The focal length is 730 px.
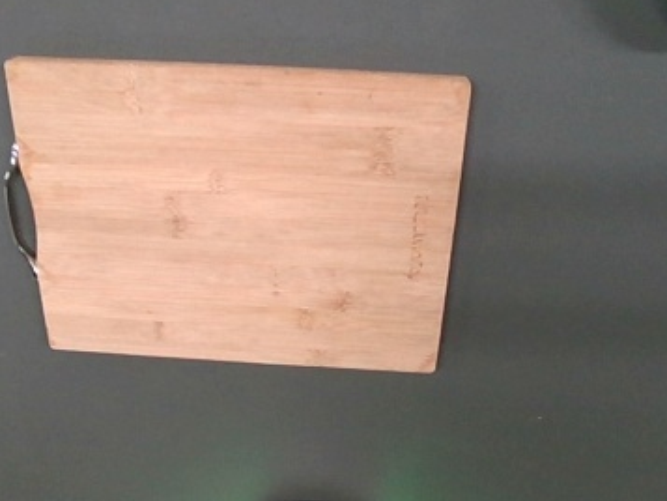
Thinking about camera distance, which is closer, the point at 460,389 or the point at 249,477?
the point at 460,389

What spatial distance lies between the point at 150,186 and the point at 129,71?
3.29 inches

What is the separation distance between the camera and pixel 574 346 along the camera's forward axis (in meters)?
0.60

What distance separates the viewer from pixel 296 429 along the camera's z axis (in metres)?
0.64

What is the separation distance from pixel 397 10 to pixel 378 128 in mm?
79

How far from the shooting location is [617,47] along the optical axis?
513 millimetres

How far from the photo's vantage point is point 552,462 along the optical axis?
645 millimetres

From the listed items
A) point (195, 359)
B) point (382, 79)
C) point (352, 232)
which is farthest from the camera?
point (195, 359)

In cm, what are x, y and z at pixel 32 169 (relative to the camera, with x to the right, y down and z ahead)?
(-22.9, -6.1, 55.3)

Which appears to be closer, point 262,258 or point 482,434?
point 262,258

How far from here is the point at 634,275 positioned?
0.57m

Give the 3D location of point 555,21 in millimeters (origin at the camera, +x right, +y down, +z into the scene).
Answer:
(151, -154, 508)

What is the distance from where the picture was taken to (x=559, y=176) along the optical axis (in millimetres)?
548

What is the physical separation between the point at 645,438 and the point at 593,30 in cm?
35.2

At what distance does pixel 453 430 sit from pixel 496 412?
4.2cm

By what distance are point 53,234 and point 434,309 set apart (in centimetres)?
31.0

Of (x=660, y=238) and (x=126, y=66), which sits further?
(x=660, y=238)

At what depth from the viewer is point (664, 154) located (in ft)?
1.76

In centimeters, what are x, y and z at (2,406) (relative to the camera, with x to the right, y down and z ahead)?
(-30.4, 14.3, 64.8)

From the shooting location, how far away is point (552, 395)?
619mm

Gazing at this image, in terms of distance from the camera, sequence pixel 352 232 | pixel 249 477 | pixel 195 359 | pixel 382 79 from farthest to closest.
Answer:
pixel 249 477 → pixel 195 359 → pixel 352 232 → pixel 382 79

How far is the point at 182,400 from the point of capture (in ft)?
2.09

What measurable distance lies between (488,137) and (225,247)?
21.6 centimetres
